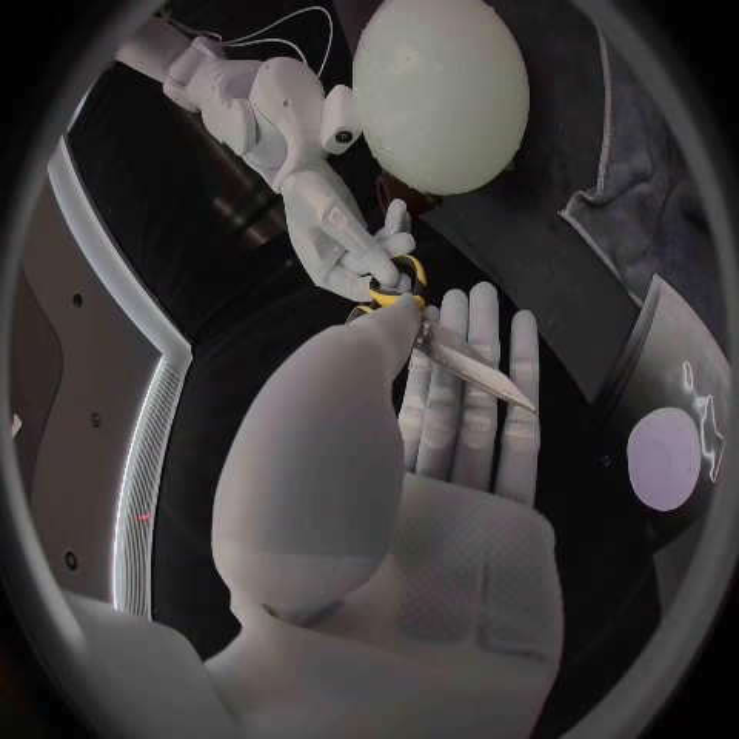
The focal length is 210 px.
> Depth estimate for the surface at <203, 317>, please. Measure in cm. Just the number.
107.4
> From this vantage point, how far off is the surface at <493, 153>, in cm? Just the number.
12.0
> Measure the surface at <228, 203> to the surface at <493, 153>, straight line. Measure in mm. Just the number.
1193
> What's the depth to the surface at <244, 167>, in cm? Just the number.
72.9
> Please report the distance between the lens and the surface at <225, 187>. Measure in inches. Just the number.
29.3
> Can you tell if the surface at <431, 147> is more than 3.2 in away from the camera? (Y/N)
Y.
